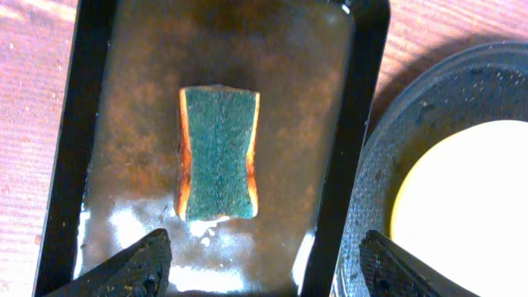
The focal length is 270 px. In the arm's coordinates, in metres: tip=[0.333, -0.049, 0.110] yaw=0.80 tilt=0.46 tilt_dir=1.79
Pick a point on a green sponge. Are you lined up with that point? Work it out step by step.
Green sponge: pixel (219, 154)
Where the gripper would land: (231, 190)
Error right in the image ≈ -0.007 m
Error up in the image ≈ 0.023 m
Image right, in the arm's axes = (cos(yaw), sin(yaw)) = (cos(0.80), sin(0.80)) = (0.697, 0.717)
Image up, in the arm's axes = (-sin(yaw), cos(yaw)) = (-0.717, 0.697)
Move = error right · image right + error up · image up = -0.007 · (0.697, 0.717) + 0.023 · (-0.717, 0.697) = (-0.021, 0.011) m
Goal = tip + move = (0.333, -0.049) + (-0.021, 0.011) = (0.312, -0.038) m
Length of the move = √((-0.021)² + 0.011²) = 0.024 m
Lined up (within 0.02 m)? 0.024 ≥ 0.02, so no
